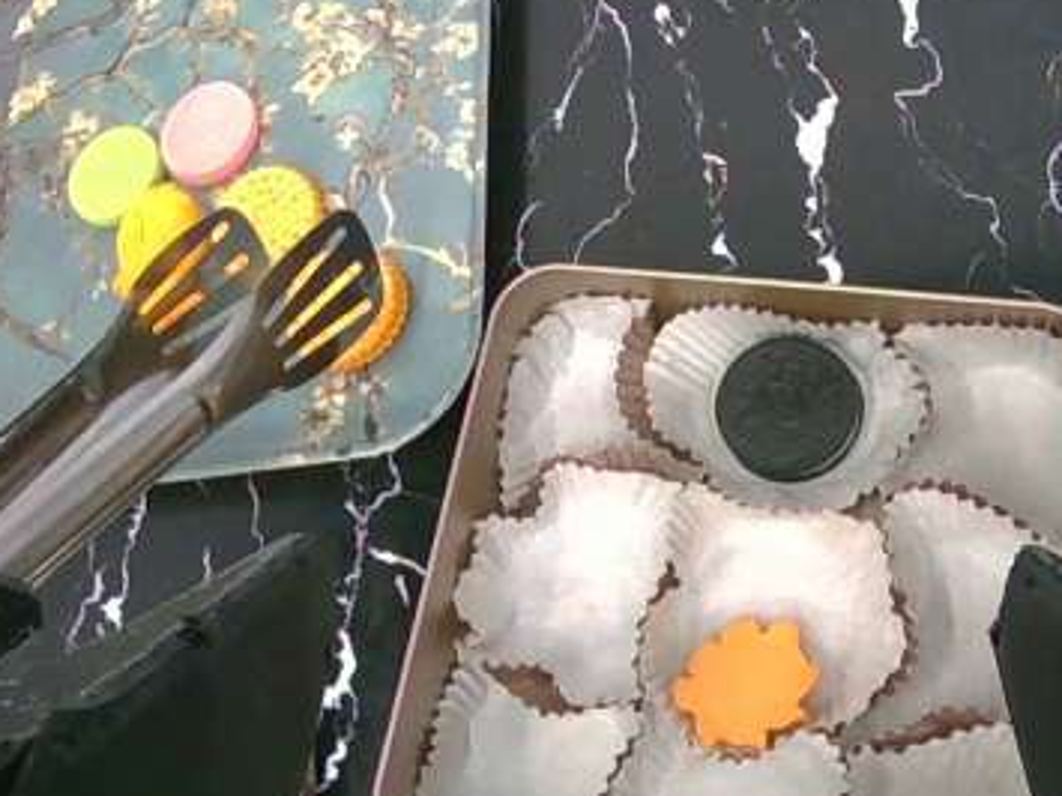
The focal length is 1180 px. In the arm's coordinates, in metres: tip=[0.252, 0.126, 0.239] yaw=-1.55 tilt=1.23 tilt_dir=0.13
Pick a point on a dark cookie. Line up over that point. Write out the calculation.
Dark cookie: pixel (791, 411)
Where the gripper would land: (880, 719)
Gap right in the picture ~ -0.022 m
Gap up in the picture ~ 0.096 m
Picture right, in the arm's axes = (cos(yaw), sin(yaw)) = (cos(-1.55), sin(-1.55)) = (0.021, -1.000)
Picture up, in the arm's axes = (-sin(yaw), cos(yaw)) = (1.000, 0.021)
Move = gap right * picture right + gap up * picture up = -0.022 * (0.021, -1.000) + 0.096 * (1.000, 0.021) = (0.096, 0.024) m
New position = tip + move = (0.252, 0.126) + (0.096, 0.024) = (0.348, 0.150) m
Distance to move = sqrt(0.096**2 + 0.024**2) = 0.099 m
Lined up already (within 0.02 m)? 0.099 >= 0.02, so no
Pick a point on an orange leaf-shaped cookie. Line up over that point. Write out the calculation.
Orange leaf-shaped cookie: pixel (749, 683)
Where the gripper would land: (880, 719)
Gap right in the picture ~ -0.037 m
Gap up in the picture ~ 0.012 m
Picture right, in the arm's axes = (cos(yaw), sin(yaw)) = (cos(-1.55), sin(-1.55)) = (0.021, -1.000)
Picture up, in the arm's axes = (-sin(yaw), cos(yaw)) = (1.000, 0.021)
Move = gap right * picture right + gap up * picture up = -0.037 * (0.021, -1.000) + 0.012 * (1.000, 0.021) = (0.011, 0.037) m
New position = tip + move = (0.252, 0.126) + (0.011, 0.037) = (0.263, 0.163) m
Distance to move = sqrt(0.011**2 + 0.037**2) = 0.039 m
Lined up already (within 0.02 m)? 0.039 >= 0.02, so no
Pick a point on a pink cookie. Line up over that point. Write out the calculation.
Pink cookie: pixel (213, 133)
Where the gripper would land: (880, 719)
Gap right in the picture ~ -0.253 m
Gap up in the picture ~ 0.241 m
Picture right, in the arm's axes = (cos(yaw), sin(yaw)) = (cos(-1.55), sin(-1.55)) = (0.021, -1.000)
Picture up, in the arm's axes = (-sin(yaw), cos(yaw)) = (1.000, 0.021)
Move = gap right * picture right + gap up * picture up = -0.253 * (0.021, -1.000) + 0.241 * (1.000, 0.021) = (0.236, 0.258) m
New position = tip + move = (0.252, 0.126) + (0.236, 0.258) = (0.488, 0.384) m
Distance to move = sqrt(0.236**2 + 0.258**2) = 0.350 m
Lined up already (within 0.02 m)? 0.350 >= 0.02, so no
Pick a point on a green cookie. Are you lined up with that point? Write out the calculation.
Green cookie: pixel (112, 172)
Where the gripper would land: (880, 719)
Gap right in the picture ~ -0.299 m
Gap up in the picture ~ 0.231 m
Picture right, in the arm's axes = (cos(yaw), sin(yaw)) = (cos(-1.55), sin(-1.55)) = (0.021, -1.000)
Picture up, in the arm's axes = (-sin(yaw), cos(yaw)) = (1.000, 0.021)
Move = gap right * picture right + gap up * picture up = -0.299 * (0.021, -1.000) + 0.231 * (1.000, 0.021) = (0.225, 0.304) m
New position = tip + move = (0.252, 0.126) + (0.225, 0.304) = (0.477, 0.430) m
Distance to move = sqrt(0.225**2 + 0.304**2) = 0.378 m
Lined up (within 0.02 m)? 0.378 >= 0.02, so no
